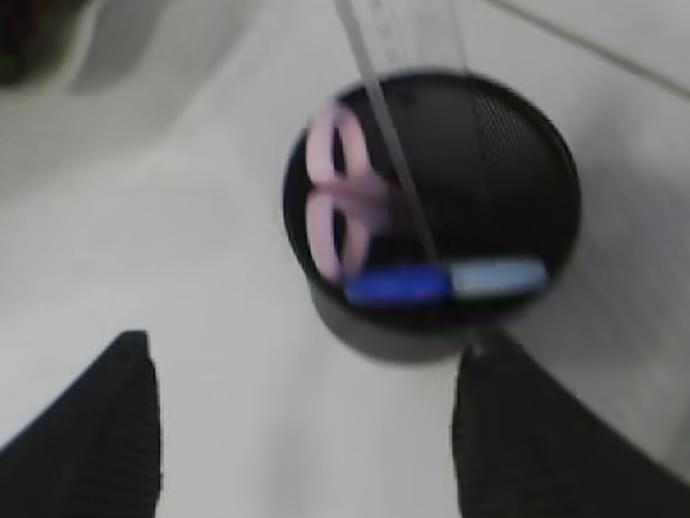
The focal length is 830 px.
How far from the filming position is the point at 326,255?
0.721ft

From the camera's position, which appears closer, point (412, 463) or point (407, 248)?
point (407, 248)

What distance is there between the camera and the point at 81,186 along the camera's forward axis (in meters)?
0.344

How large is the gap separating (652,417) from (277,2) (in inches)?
8.95

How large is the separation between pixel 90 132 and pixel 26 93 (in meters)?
0.046

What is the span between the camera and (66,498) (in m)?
0.079

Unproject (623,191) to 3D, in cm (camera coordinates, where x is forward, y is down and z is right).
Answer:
(33.3, -2.7, 11.0)

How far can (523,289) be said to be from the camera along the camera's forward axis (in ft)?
0.722

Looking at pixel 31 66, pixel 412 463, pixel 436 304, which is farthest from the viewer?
pixel 31 66

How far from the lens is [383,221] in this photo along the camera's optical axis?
237 mm

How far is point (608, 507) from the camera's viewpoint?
7.7cm

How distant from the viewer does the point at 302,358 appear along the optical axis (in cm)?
32.3

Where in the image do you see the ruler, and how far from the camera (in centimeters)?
[388, 31], 21.8 centimeters

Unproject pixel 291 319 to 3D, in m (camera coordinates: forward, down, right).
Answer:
(0.326, 0.024, -0.021)

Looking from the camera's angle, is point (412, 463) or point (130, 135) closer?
point (412, 463)

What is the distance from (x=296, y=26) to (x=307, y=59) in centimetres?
1.8

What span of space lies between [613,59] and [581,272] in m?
0.094

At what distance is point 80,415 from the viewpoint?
93 millimetres
